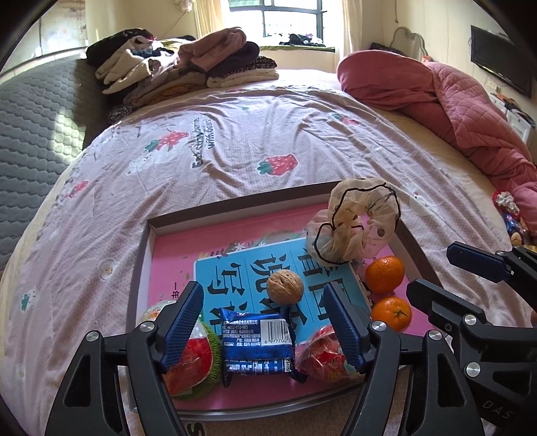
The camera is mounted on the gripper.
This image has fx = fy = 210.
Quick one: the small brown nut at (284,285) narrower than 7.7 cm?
yes
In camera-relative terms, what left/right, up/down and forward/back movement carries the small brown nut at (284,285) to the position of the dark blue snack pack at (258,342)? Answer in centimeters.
2.1 cm to the left; 3.7 cm down; 3.2 cm back
